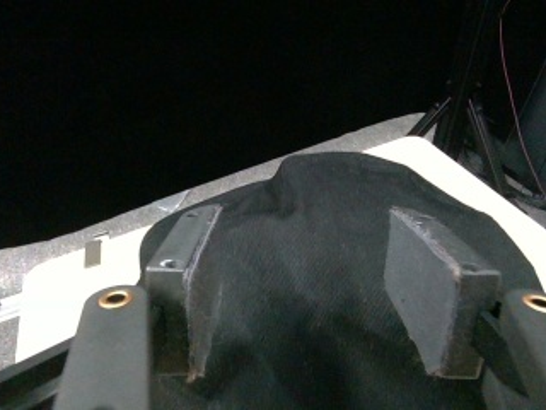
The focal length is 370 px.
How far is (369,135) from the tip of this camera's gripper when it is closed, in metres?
1.37

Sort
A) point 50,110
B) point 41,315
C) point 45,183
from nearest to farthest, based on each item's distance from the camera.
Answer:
point 41,315 < point 50,110 < point 45,183

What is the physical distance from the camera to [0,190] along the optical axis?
0.99 metres

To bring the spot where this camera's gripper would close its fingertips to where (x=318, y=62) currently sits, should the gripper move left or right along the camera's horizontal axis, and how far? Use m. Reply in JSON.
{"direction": "right", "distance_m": 0.126}

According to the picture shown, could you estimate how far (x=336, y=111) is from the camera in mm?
1242

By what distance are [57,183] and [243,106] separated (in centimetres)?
57.6

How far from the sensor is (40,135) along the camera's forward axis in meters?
0.94

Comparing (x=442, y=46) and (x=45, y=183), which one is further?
(x=442, y=46)

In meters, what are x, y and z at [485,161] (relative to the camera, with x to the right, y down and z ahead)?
(0.764, -0.157, 1.339)

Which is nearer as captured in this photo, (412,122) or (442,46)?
(442,46)

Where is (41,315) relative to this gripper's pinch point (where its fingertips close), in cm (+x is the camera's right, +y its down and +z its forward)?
(-27.3, 12.0, 30.8)

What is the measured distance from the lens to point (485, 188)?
1.639ft

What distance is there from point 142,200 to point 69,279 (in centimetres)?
76.0

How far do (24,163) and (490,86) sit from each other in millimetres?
1457

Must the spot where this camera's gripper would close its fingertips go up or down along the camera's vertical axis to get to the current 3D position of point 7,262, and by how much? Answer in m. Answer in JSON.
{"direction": "down", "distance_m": 0.193}

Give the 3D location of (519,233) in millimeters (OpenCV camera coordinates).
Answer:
(292, 33, 440)

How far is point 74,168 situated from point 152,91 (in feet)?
1.03

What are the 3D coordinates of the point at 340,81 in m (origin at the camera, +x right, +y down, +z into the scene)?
(0.211, -0.387, 1.162)

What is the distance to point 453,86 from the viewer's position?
127.9cm

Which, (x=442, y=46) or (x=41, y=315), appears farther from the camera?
(x=442, y=46)

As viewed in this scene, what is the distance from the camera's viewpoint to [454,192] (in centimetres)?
49.9

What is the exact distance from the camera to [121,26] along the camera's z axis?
0.86 meters

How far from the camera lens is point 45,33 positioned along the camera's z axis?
81.5 centimetres

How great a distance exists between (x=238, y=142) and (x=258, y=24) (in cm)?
35.3

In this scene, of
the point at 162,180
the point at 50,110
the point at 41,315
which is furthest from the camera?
the point at 162,180

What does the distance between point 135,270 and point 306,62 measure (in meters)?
0.84

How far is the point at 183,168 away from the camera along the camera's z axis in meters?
1.17
